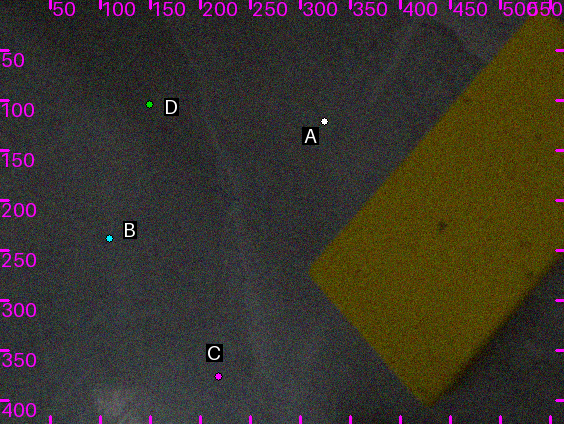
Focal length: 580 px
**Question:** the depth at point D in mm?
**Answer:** 141

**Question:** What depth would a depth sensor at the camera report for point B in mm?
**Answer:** 138

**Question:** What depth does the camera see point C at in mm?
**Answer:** 123

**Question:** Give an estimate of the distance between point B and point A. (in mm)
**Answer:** 52

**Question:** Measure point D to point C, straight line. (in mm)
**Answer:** 58

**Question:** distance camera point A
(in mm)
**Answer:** 123

